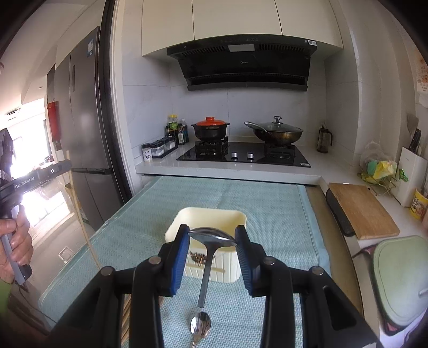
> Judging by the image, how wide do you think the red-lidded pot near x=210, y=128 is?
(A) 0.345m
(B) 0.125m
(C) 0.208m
C
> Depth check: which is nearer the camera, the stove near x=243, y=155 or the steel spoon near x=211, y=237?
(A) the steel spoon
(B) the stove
A
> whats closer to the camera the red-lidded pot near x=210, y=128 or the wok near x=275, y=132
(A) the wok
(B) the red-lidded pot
A
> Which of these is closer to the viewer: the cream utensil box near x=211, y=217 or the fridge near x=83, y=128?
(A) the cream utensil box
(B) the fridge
A
